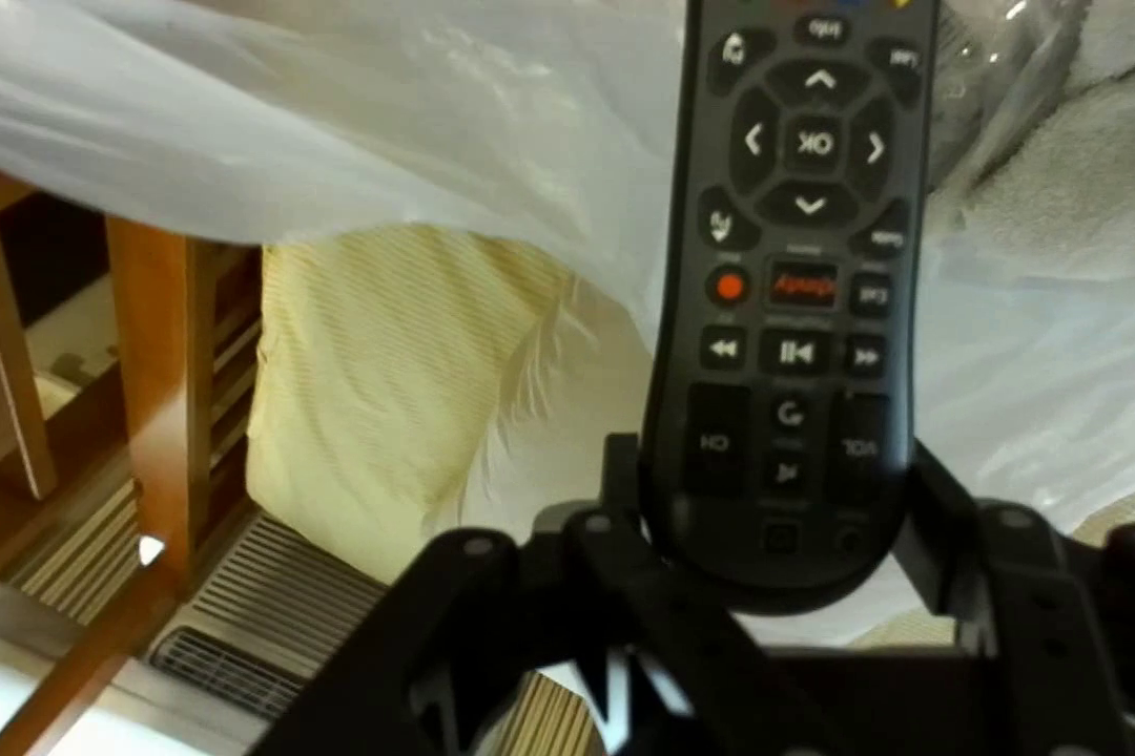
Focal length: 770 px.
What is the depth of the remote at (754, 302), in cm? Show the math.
Actual size ≈ 4.4 cm
Endpoints: (664, 297), (913, 311)
Apparent size = √((913 − 664)² + (311 − 297)²) = 249 px
Depth = focal length × actual size ÷ apparent size = 770 × 4.4 ÷ 249 = 13.6 cm
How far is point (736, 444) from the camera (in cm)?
13.8
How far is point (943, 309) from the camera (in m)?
0.299
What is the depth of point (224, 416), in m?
0.890
